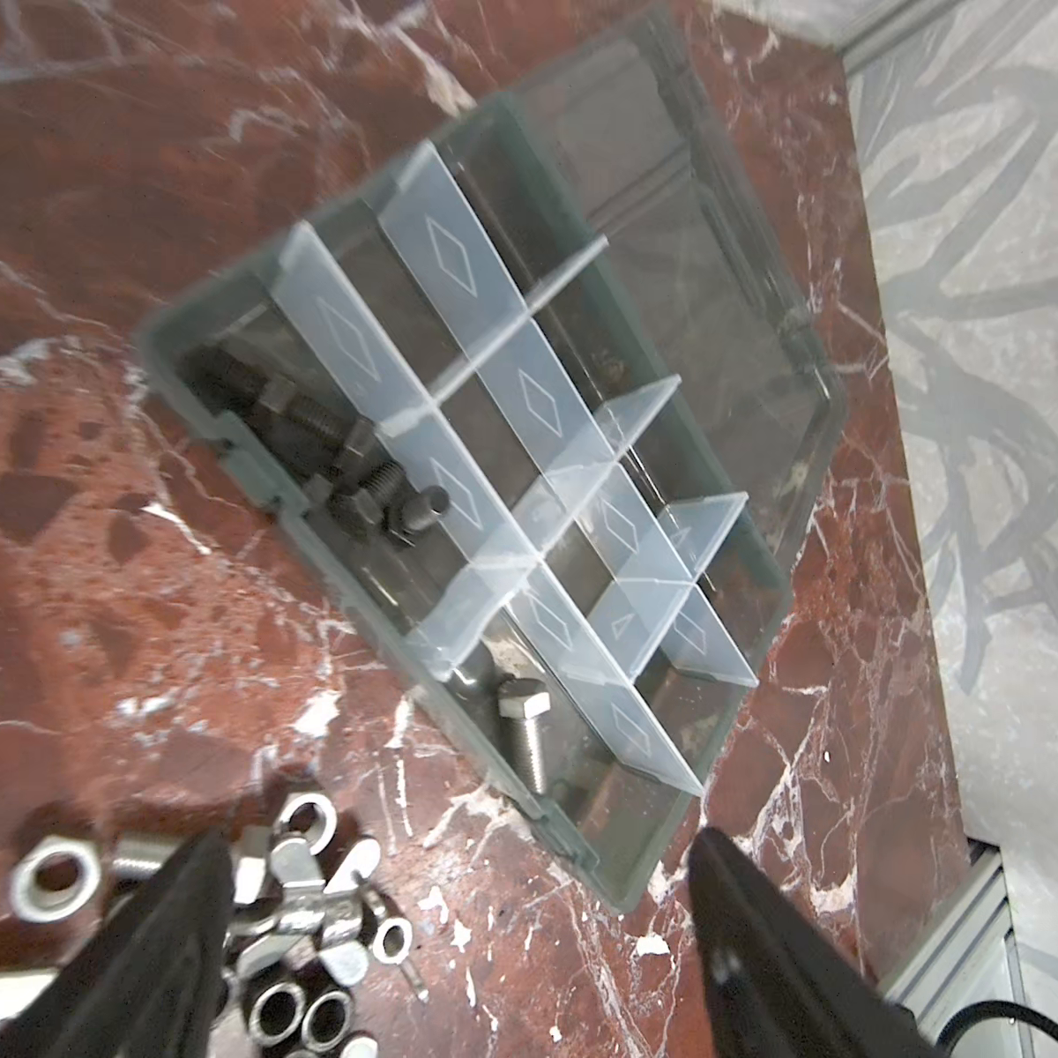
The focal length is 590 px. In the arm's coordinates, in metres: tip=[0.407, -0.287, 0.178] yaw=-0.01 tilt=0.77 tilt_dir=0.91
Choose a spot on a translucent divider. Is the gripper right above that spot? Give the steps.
Translucent divider: at (702, 651)
Spot straight below the gripper: (244, 711)
Offset right in the picture ≈ 0.233 m
Offset up in the picture ≈ 0.015 m
Picture right, in the arm's axes = (cos(yaw), sin(yaw)) = (cos(-0.01), sin(-0.01)) = (1.000, -0.010)
Picture up, in the arm's axes = (-sin(yaw), cos(yaw)) = (0.010, 1.000)
Move = offset right · picture right + offset up · picture up = 0.233 · (1.000, -0.010) + 0.015 · (0.010, 1.000) = (0.233, 0.013) m
Goal = tip + move = (0.407, -0.287) + (0.233, 0.013) = (0.640, -0.274) m
Distance to move = √(0.233² + 0.013²) = 0.233 m
Lined up (within 0.02 m)? 0.233 ≥ 0.02, so no
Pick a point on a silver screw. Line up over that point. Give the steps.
Silver screw: at (525, 699)
Spot straight below the gripper: (244, 711)
Offset right in the picture ≈ 0.120 m
Offset up in the picture ≈ -0.002 m
Picture right, in the arm's axes = (cos(yaw), sin(yaw)) = (cos(-0.01), sin(-0.01)) = (1.000, -0.010)
Picture up, in the arm's axes = (-sin(yaw), cos(yaw)) = (0.010, 1.000)
Move = offset right · picture right + offset up · picture up = 0.120 · (1.000, -0.010) + (-0.002) · (0.010, 1.000) = (0.120, -0.003) m
Goal = tip + move = (0.407, -0.287) + (0.120, -0.003) = (0.527, -0.290) m
Distance to move = √(0.120² + (-0.003)²) = 0.120 m
Lined up to begin with (within 0.02 m)? 0.120 ≥ 0.02, so no
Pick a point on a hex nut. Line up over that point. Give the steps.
Hex nut: at (38, 905)
Spot straight below the gripper: (244, 711)
Offset right in the picture ≈ -0.062 m
Offset up in the picture ≈ -0.051 m
Picture right, in the arm's axes = (cos(yaw), sin(yaw)) = (cos(-0.01), sin(-0.01)) = (1.000, -0.010)
Picture up, in the arm's axes = (-sin(yaw), cos(yaw)) = (0.010, 1.000)
Move = offset right · picture right + offset up · picture up = -0.062 · (1.000, -0.010) + (-0.051) · (0.010, 1.000) = (-0.063, -0.050) m
Goal = tip + move = (0.407, -0.287) + (-0.063, -0.050) = (0.344, -0.337) m
Distance to move = √((-0.063)² + (-0.050)²) = 0.080 m
Lined up to begin with (within 0.02 m)? 0.080 ≥ 0.02, so no
